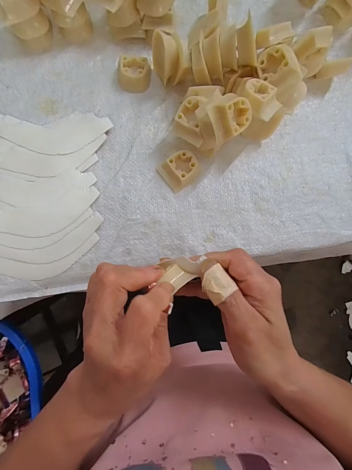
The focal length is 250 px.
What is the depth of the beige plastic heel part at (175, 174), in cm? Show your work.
Edges: (165, 181), (195, 157)
Actual size ~ 4.5 cm
Apparent size = sqrt((195 - 165)**2 + (181 - 157)**2) = 38 px
Distance = focal length * actual size / apparent size = 250 * 4.5 / 38 = 29.6 cm
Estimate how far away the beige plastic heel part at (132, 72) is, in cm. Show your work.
Edges: (134, 56), (134, 93)
Actual size ~ 4.3 cm
Apparent size = 93 - 56 = 37 px
Distance = focal length * actual size / apparent size = 250 * 4.3 / 37 = 29.1 cm
